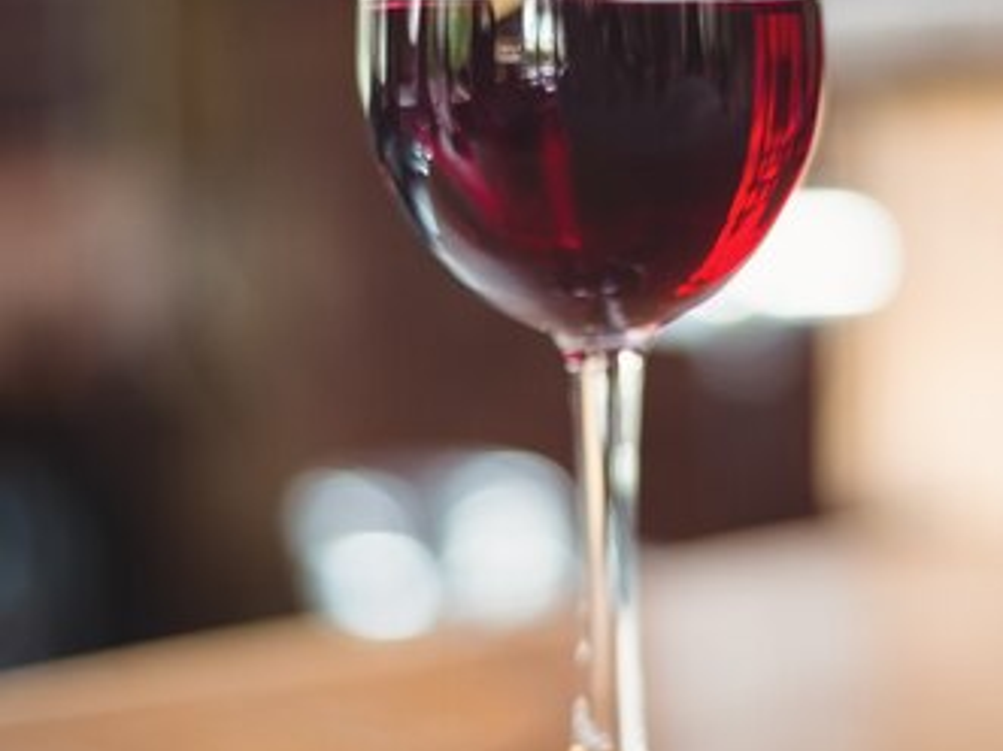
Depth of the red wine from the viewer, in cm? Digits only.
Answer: 68.9
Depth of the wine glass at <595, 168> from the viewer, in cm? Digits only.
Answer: 69.1
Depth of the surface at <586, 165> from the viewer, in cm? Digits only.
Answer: 69.0
